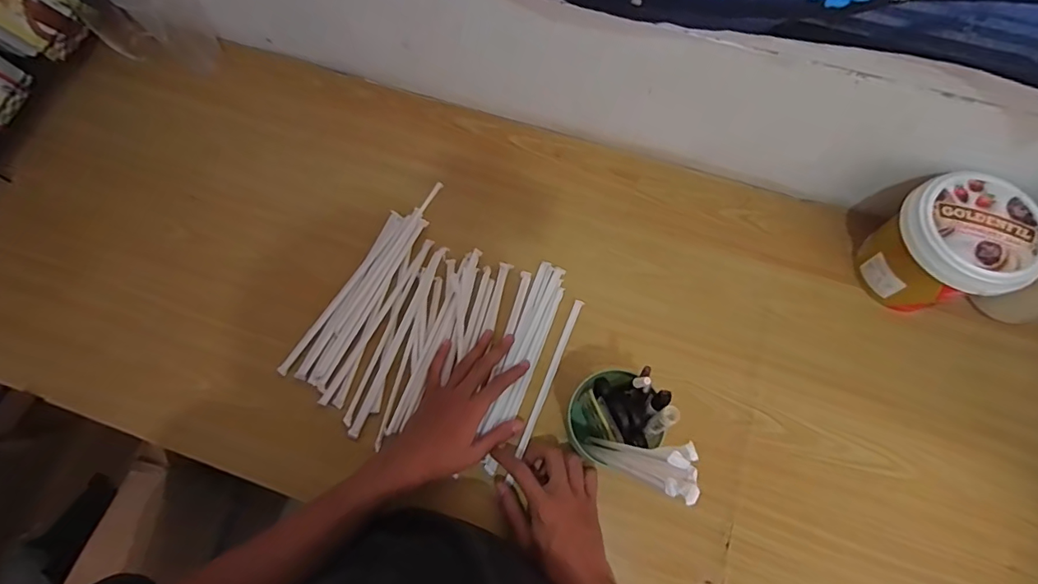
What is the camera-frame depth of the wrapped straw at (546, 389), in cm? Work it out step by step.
Opposite edges: (580, 300), (518, 457)
Actual size across the line of sight: about 20.0 cm
Size in pixels = sqrt((580 - 518)^2 + (457 - 300)^2) = 169 px
Focal length: about 490 px
Depth = focal length * actual size / size in pixels = 490 * 20.0 / 169 = 58.0 cm
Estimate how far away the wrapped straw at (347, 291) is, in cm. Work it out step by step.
Opposite edges: (401, 215), (283, 375)
Actual size across the line of sight: about 24.9 cm
Size in pixels = sqrt((401 - 283)^2 + (375 - 215)^2) = 199 px
Depth = focal length * actual size / size in pixels = 490 * 24.9 / 199 = 61.3 cm
